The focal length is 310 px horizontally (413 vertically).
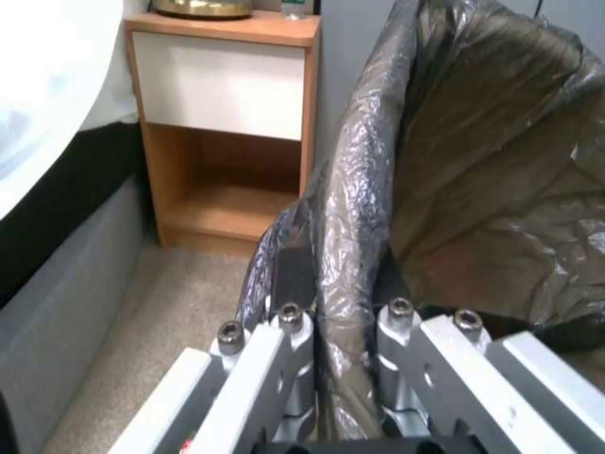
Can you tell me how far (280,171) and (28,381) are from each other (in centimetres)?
75.2

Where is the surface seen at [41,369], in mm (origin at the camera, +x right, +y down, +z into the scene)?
(-381, 154, 445)

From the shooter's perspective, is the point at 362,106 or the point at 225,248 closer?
the point at 362,106

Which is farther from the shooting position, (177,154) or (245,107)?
(177,154)

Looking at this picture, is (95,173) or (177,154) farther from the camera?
(177,154)

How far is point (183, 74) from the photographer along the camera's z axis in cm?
62.5

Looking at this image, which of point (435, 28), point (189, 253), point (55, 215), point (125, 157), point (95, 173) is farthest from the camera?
point (189, 253)

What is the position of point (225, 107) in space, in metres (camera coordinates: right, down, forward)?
(-0.161, -0.192, 0.646)

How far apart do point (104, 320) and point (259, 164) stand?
1.890ft

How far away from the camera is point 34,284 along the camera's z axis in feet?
1.47

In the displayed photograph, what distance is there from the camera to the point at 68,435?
0.50m

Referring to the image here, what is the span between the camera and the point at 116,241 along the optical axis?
647mm

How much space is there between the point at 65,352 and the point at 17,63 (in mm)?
336

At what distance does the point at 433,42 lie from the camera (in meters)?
0.17

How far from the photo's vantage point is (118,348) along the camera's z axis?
621 mm

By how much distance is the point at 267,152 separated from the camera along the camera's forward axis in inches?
39.93

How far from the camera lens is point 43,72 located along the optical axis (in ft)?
1.19

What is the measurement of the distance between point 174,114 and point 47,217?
289 millimetres

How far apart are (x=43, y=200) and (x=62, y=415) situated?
27.8 centimetres

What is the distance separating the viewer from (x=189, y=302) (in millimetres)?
715

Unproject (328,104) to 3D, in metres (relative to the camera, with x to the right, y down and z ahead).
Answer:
(0.083, -0.289, 0.950)

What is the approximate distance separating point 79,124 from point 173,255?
1.466 feet

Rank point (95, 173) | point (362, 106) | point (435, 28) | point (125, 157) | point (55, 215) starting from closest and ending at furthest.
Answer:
point (362, 106), point (435, 28), point (55, 215), point (95, 173), point (125, 157)
